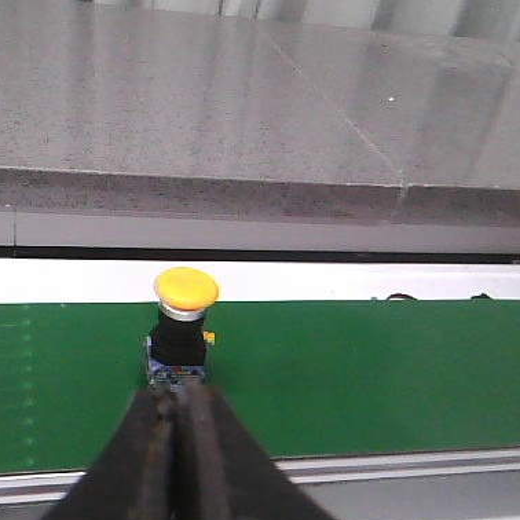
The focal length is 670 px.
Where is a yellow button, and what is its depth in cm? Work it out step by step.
Location: (185, 288)
Opposite edges: (154, 288), (218, 288)
Size in the image = 218 - 154 = 64 px
True size ≈ 3.7 cm
Depth = focal length × true size / size in the image = 670 × 3.7 / 64 = 38.7 cm
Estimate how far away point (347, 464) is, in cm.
39.2
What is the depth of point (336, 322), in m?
0.50
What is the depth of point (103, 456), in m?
0.09
